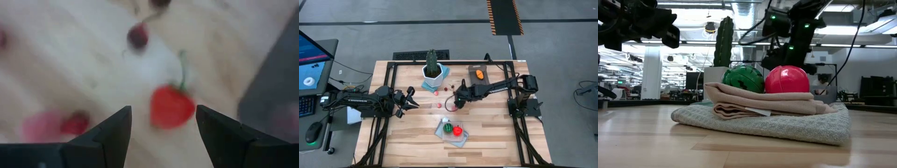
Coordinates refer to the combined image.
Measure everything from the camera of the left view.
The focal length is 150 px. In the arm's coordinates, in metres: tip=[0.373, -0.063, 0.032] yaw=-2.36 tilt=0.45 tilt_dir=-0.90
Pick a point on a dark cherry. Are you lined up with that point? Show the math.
Dark cherry: at (138, 37)
Spot straight below the gripper: (160, 108)
Gap right in the picture ≈ -0.020 m
Gap up in the picture ≈ 0.068 m
Picture right, in the arm's axes = (cos(yaw), sin(yaw)) = (cos(-2.36), sin(-2.36)) = (-0.710, -0.704)
Picture up, in the arm's axes = (-sin(yaw), cos(yaw)) = (0.704, -0.710)
Move = gap right · picture right + gap up · picture up = -0.020 · (-0.710, -0.704) + 0.068 · (0.704, -0.710) = (0.062, -0.034) m
New position = tip + move = (0.373, -0.063) + (0.062, -0.034) = (0.435, -0.097) m
Distance to move = √(0.062² + (-0.034)²) = 0.071 m
Lined up (within 0.02 m)? 0.071 ≥ 0.02, so no
